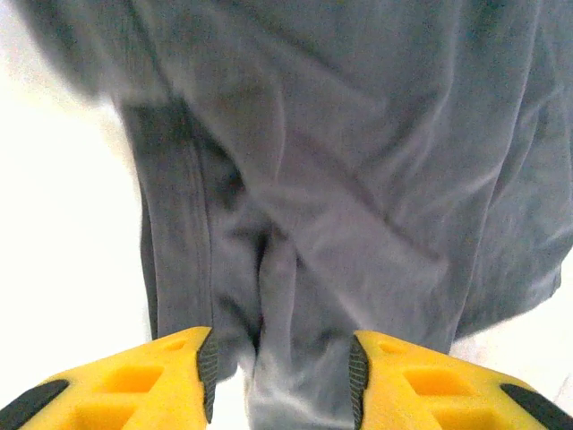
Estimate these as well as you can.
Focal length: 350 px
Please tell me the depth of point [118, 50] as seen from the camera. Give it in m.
About 0.141 m.

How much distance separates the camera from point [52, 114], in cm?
About 13.6 cm.

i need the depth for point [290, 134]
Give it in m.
About 0.193 m.

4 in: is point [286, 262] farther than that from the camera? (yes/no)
Yes.

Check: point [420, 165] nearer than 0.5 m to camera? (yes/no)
Yes.

